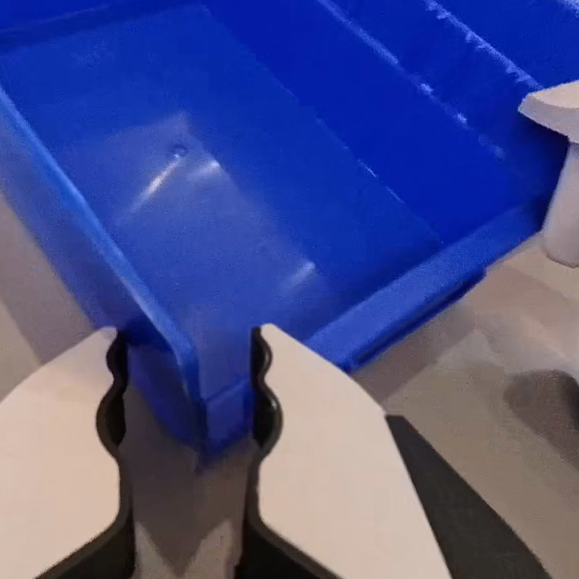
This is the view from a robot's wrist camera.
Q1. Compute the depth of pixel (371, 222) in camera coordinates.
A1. Approximately 0.276 m

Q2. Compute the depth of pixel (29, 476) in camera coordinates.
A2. Approximately 0.067 m

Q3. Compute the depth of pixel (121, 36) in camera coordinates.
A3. Approximately 0.304 m

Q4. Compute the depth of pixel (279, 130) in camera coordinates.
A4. Approximately 0.296 m

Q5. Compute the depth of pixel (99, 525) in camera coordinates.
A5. Approximately 0.061 m

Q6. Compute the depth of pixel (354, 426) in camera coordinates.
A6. Approximately 0.091 m

